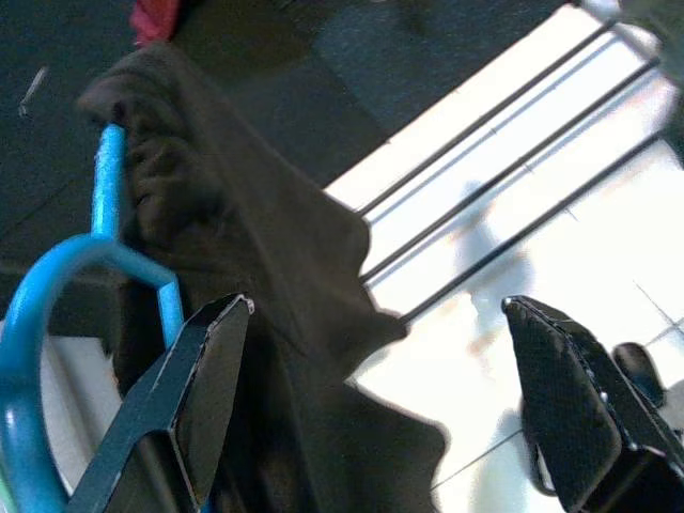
closer: the spot at pixel [510, 255] or the spot at pixel [138, 153]: the spot at pixel [138, 153]
dark garment in view: yes
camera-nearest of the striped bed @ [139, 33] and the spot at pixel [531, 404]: not found
